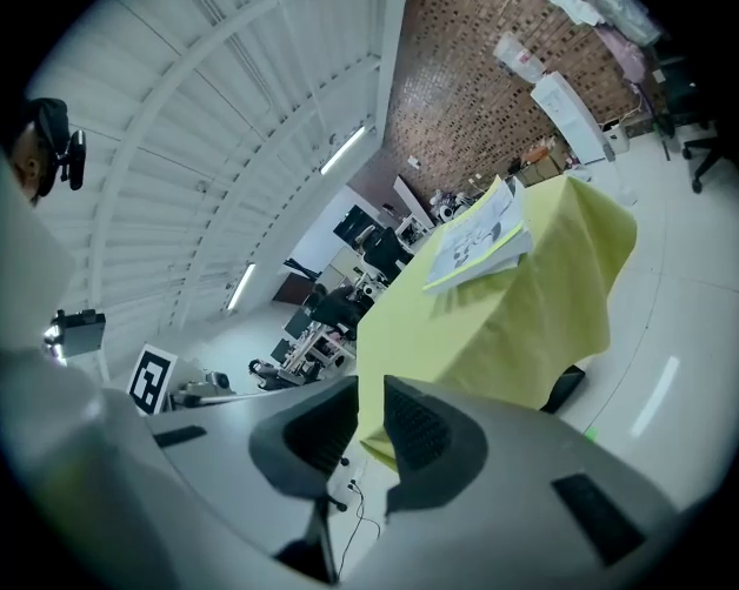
**Question:** the spot at (335, 328) vs the spot at (500, 360), which is further away
Reply in plain English.
**Answer:** The spot at (335, 328) is more distant.

**Question:** the spot at (440, 282) vs the spot at (308, 142), which is further away
Reply in plain English.
**Answer:** The spot at (308, 142) is more distant.

**Question:** the spot at (400, 140) vs the spot at (407, 261), which is further away
Reply in plain English.
**Answer:** The spot at (400, 140) is more distant.

**Question:** Where along the depth axis is the spot at (444, 183), counting from the camera (m)? Round it. Reply in plain English.
**Answer:** Around 3.3 m.

